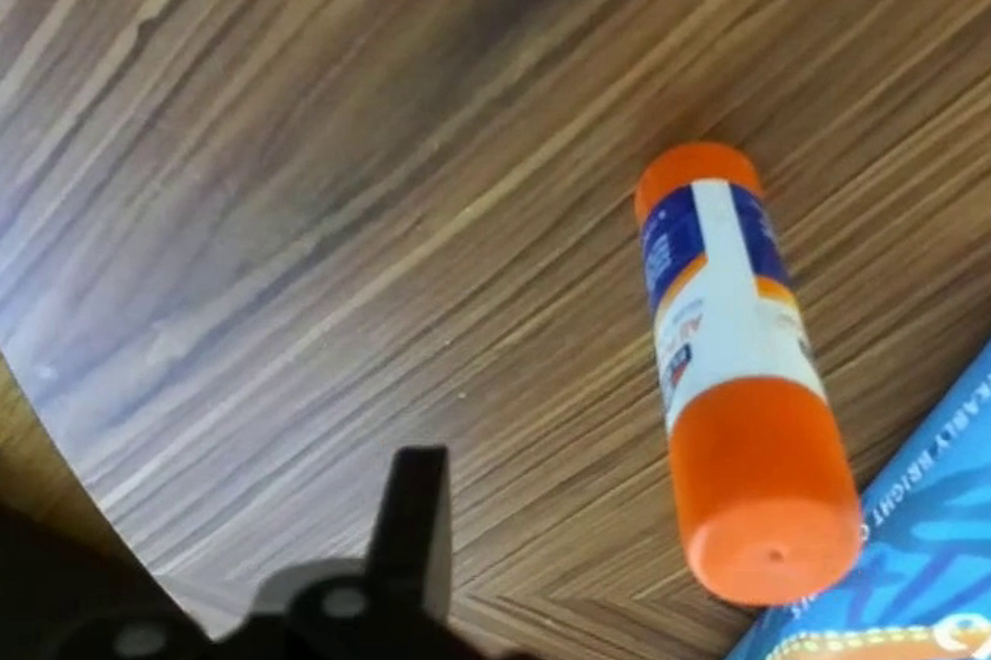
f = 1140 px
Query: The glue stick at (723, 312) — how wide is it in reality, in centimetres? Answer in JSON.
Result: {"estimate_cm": 2.6}
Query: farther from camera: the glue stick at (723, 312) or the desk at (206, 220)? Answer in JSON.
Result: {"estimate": "desk"}
